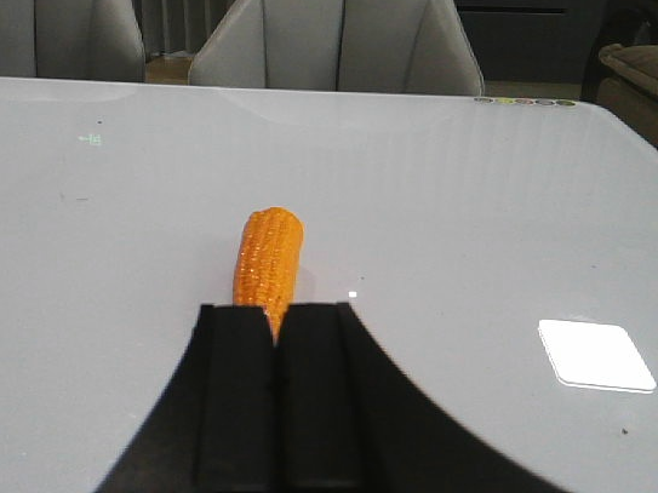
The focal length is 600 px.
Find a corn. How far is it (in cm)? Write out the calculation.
Location: (268, 256)
Opposite edges: (236, 264), (295, 276)
Apparent span = √((295 − 236)² + (276 − 264)²) = 60 px
Actual span ≈ 4.2 cm
Distance = focal length × actual span ÷ apparent span = 600 × 4.2 ÷ 60 = 42.0 cm
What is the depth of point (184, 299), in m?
0.43
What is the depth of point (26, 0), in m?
1.20
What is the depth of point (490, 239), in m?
0.52
